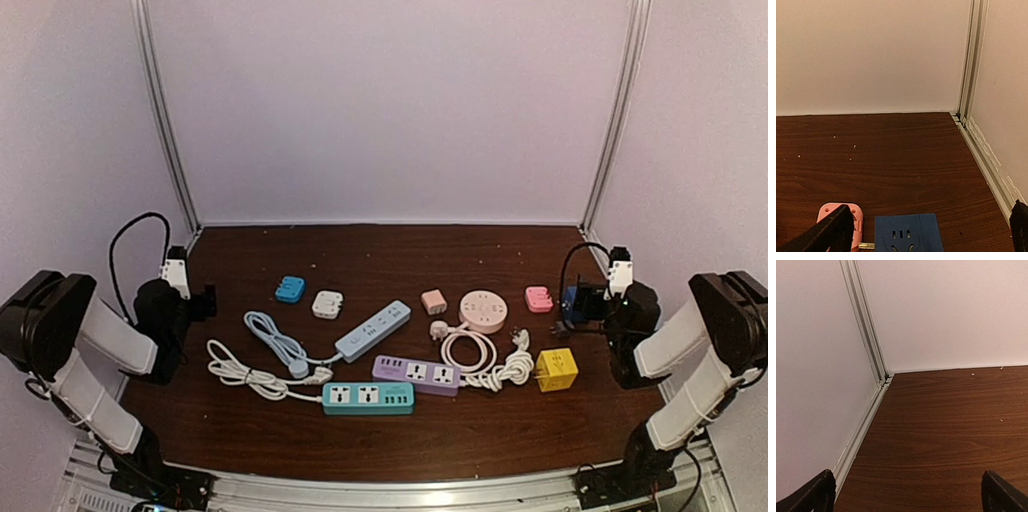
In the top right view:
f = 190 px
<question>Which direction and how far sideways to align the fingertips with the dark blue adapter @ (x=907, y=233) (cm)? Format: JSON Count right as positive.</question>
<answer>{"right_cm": -2.1}</answer>
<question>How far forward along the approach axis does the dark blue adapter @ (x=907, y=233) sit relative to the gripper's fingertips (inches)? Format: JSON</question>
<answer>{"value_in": 1.2}</answer>
